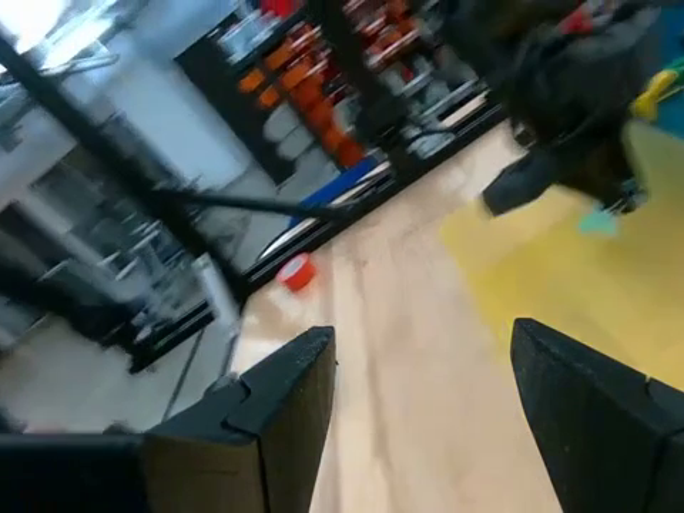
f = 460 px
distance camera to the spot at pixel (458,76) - 217.9 cm.
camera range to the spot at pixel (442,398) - 36.6 cm.
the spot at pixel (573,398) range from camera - 7.5 cm.
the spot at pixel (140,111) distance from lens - 407.9 cm.
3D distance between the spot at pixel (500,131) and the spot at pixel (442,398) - 46.6 cm.
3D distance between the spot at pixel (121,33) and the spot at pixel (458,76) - 297.6 cm.
